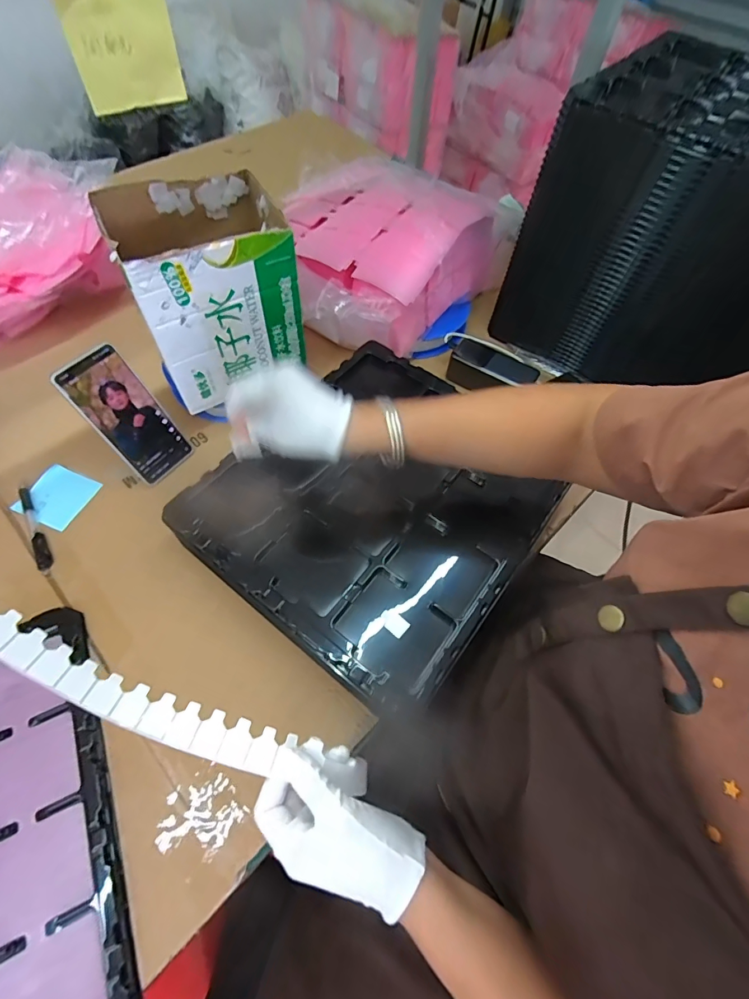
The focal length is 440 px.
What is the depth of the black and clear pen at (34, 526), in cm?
53.4
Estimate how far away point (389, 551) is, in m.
0.493
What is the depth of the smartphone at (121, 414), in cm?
54.3
